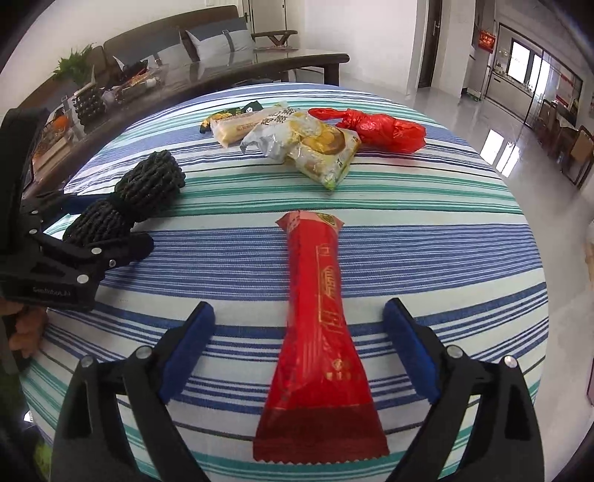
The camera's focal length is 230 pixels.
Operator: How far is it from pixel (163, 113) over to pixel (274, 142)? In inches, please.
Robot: about 13.9 in
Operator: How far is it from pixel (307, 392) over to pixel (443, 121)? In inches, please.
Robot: about 87.4 in
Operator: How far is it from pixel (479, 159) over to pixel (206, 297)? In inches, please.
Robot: about 13.8 in
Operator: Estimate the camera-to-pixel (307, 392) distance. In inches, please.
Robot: about 2.4 in
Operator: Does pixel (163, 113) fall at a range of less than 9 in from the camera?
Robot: no
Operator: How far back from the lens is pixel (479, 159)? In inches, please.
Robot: about 8.7 in
